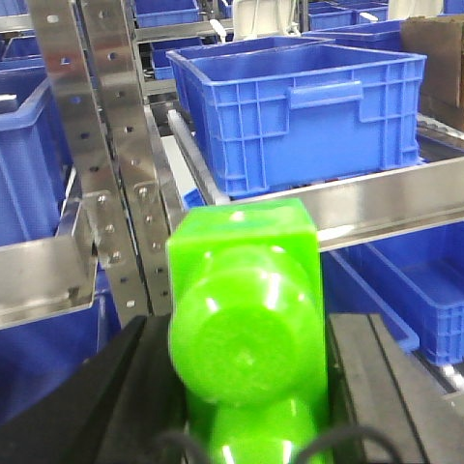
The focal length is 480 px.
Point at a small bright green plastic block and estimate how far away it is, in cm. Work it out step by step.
Position in the image: (244, 289)
Endpoints: (168, 337), (323, 329)
Apparent size = sqrt((323 - 168)^2 + (337 - 329)^2) = 155 px
Actual size ≈ 3.0 cm
Distance = focal length * actual size / apparent size = 480 * 3.0 / 155 = 9.3 cm
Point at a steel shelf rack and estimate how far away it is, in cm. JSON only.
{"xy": [105, 164], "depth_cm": 66.0}
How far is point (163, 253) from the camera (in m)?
0.754
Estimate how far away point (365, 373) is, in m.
0.088
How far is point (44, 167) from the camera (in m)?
0.585
